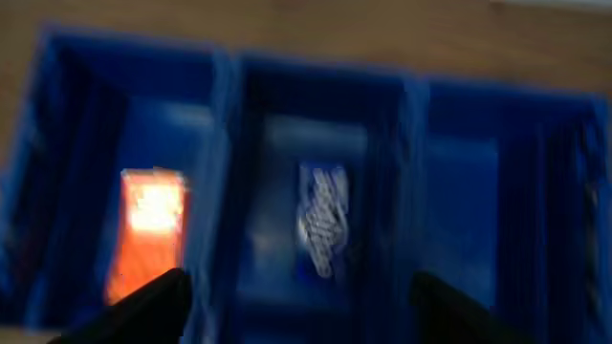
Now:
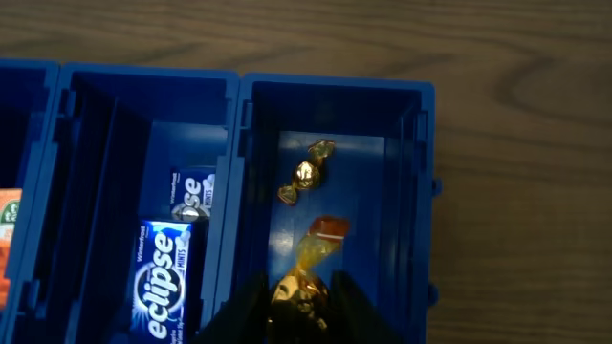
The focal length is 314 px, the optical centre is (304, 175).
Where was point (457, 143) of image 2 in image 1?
hidden
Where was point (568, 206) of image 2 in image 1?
out of view
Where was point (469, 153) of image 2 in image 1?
hidden
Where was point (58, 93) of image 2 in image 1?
[228, 82]
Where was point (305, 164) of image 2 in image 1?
moved
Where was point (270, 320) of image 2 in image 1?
on the gripper
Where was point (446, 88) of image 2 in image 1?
hidden
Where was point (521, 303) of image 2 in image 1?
out of view
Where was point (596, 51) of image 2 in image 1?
out of view
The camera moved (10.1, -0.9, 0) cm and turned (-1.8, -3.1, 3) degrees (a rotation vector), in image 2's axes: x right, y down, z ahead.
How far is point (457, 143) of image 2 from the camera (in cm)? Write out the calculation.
Same point in image 1: hidden, so can't triangulate
Depth by eye ≈ 23.9 cm
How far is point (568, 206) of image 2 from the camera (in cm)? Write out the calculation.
Same point in image 1: out of view, so can't triangulate
Depth by eye ≈ 23.0 cm
